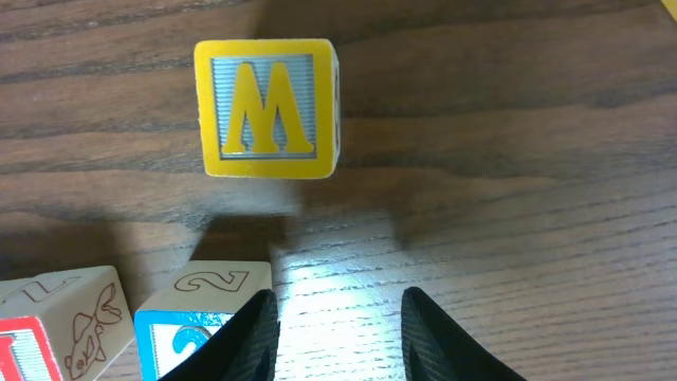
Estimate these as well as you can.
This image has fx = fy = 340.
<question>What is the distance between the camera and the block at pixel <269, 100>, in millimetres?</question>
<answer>Approx. 75 mm</answer>
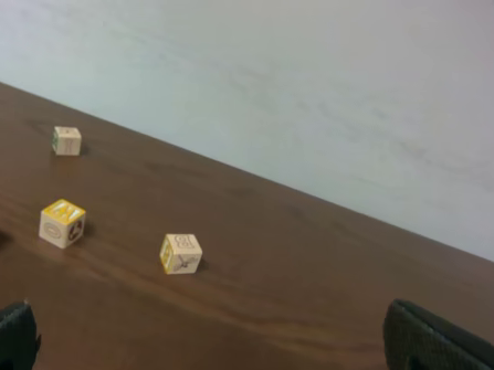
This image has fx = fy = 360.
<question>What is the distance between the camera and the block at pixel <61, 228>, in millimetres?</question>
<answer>Approx. 331 mm</answer>
